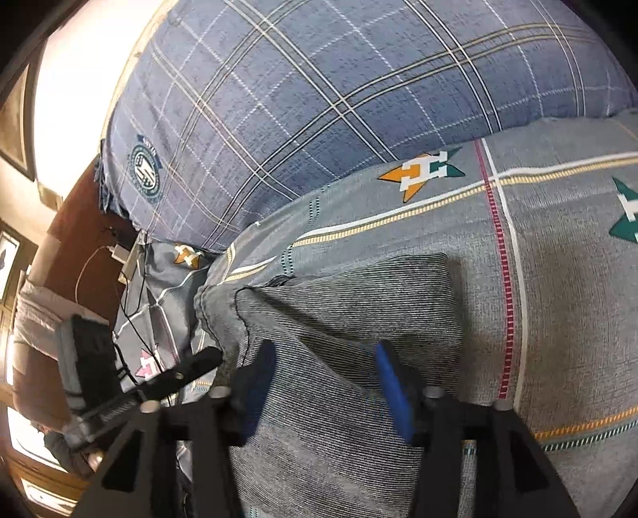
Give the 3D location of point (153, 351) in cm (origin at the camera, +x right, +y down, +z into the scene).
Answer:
(-35.9, 15.2, 41.4)

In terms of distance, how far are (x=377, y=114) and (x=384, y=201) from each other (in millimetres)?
109

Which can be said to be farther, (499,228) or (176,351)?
(176,351)

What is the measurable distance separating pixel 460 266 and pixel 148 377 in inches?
22.05

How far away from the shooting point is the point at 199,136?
0.309 metres

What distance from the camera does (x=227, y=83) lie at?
238 mm

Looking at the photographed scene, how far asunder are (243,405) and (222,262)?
452 millimetres

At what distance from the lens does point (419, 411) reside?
0.226 feet

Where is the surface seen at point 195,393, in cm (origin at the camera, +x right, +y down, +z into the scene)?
(-20.2, 18.1, 32.2)

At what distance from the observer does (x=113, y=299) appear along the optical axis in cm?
53.9

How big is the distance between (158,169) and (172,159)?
5.6cm

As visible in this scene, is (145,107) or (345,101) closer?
(345,101)

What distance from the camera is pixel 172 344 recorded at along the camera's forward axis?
0.420 metres

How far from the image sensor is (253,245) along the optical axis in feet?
1.315

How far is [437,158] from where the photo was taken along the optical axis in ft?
0.788

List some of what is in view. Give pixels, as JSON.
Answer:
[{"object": "pants", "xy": [351, 303]}]

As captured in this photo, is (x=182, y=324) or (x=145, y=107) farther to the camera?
(x=182, y=324)

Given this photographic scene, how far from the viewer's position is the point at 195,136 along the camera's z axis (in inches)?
12.26
